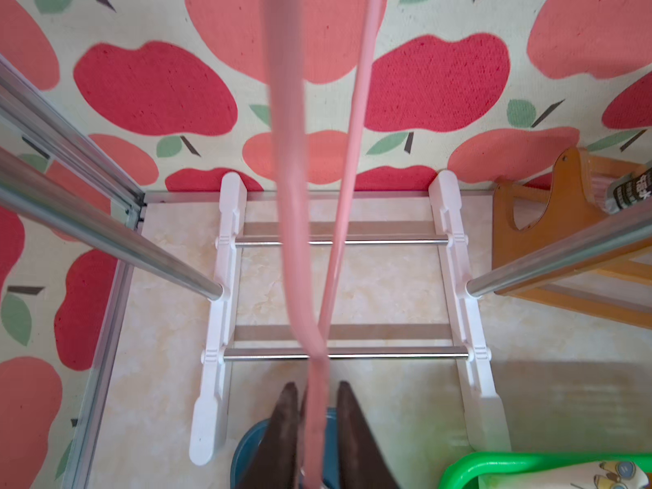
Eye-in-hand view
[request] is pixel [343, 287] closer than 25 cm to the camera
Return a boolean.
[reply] False
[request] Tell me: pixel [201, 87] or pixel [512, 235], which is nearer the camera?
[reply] Pixel [201, 87].
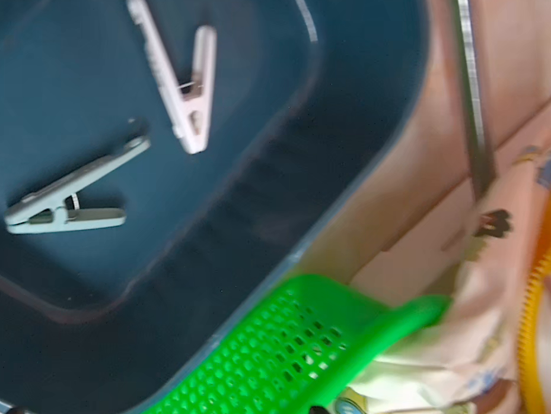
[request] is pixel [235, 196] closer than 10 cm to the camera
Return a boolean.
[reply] False
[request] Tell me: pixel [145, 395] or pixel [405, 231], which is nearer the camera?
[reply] Pixel [145, 395].
